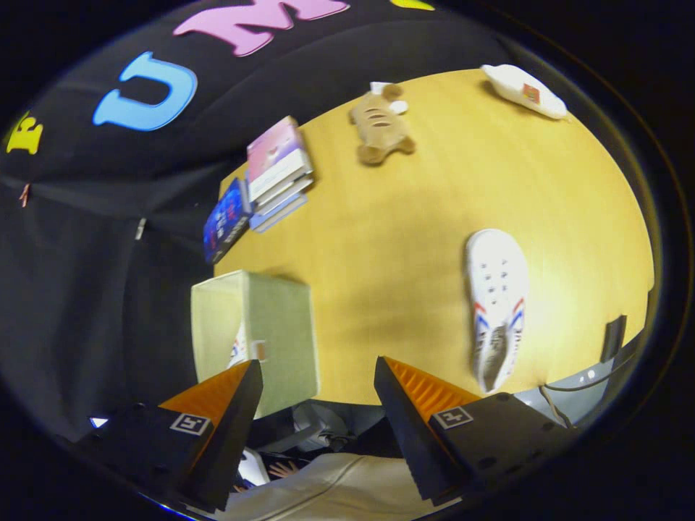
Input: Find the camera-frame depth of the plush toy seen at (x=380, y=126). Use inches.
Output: 15.5
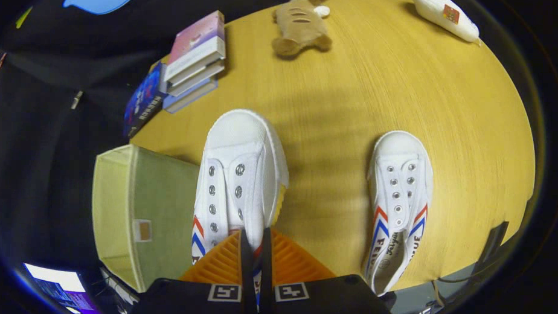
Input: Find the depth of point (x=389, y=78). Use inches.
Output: 10.9
